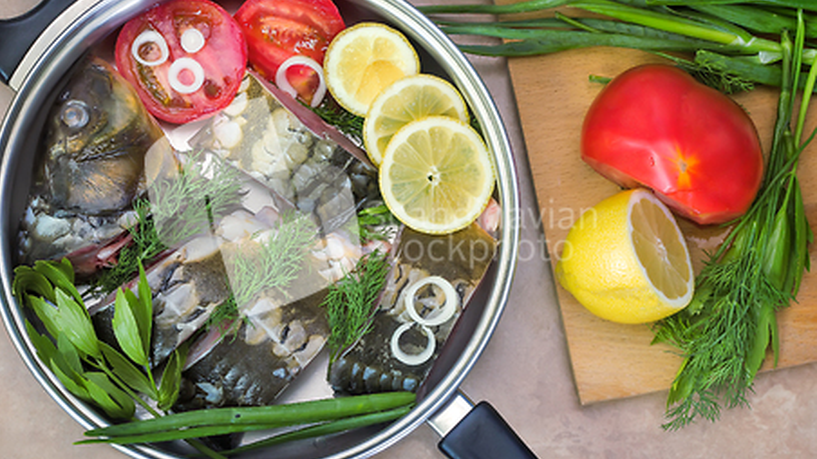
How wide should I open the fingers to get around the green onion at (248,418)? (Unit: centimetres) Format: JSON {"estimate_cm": 1.0}
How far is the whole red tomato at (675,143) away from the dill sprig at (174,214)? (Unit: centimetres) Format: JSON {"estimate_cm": 26.3}
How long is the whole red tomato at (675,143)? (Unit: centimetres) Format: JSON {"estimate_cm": 9.7}
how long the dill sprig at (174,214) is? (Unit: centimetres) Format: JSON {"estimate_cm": 9.6}
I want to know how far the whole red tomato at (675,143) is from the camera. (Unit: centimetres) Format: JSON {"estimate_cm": 41.3}
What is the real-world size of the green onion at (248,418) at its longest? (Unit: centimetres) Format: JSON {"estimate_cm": 15.7}
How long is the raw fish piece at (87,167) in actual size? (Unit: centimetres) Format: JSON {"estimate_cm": 9.8}
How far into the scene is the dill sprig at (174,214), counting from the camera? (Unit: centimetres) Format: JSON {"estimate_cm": 40.7}
